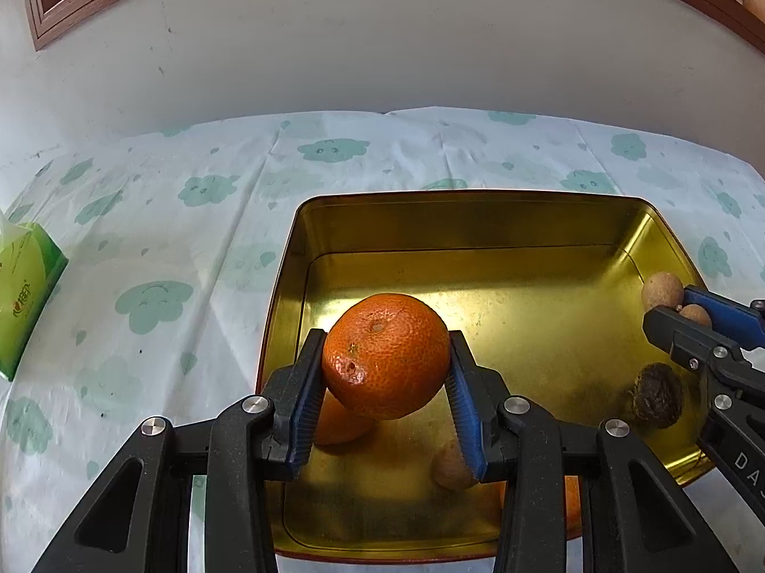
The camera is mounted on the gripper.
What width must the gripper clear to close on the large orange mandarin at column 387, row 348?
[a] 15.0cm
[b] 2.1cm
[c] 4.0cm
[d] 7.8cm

[c]

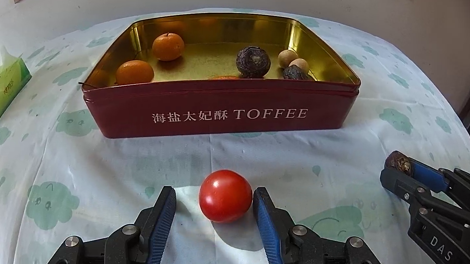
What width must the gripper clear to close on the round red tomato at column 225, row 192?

3.0cm

